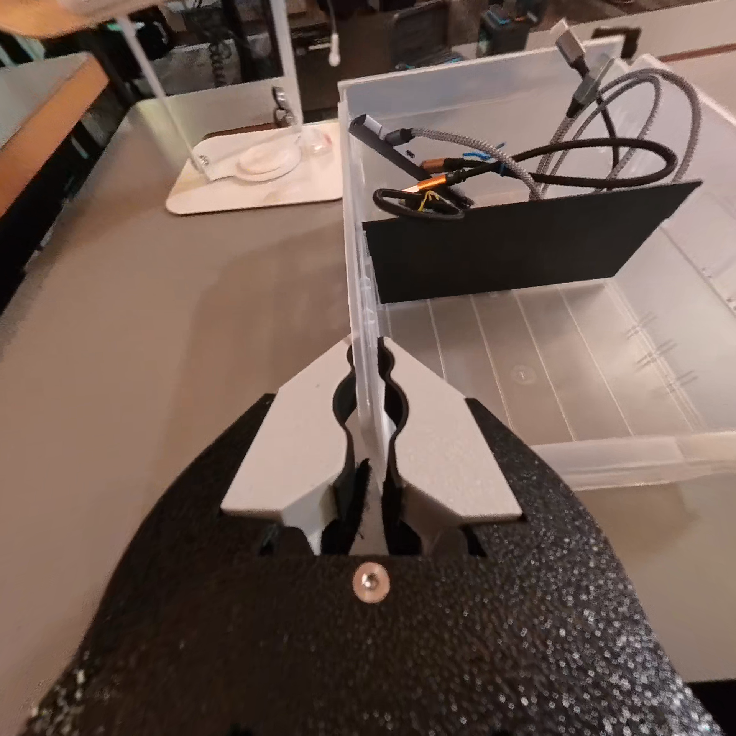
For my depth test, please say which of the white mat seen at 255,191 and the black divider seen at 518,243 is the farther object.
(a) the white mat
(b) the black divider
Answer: (a)
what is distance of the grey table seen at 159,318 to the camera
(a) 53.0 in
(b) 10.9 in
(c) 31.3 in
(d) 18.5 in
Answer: (b)
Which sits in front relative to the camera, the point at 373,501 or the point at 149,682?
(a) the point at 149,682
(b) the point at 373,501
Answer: (a)
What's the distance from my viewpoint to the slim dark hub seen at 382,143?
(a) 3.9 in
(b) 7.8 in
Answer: (b)
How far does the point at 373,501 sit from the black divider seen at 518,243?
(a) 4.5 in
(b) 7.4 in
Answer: (b)
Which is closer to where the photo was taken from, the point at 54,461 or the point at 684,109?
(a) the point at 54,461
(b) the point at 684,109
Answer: (b)
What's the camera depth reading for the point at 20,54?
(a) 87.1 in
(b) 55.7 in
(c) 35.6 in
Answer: (b)
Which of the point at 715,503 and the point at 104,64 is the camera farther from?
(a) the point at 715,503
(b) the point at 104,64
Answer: (b)
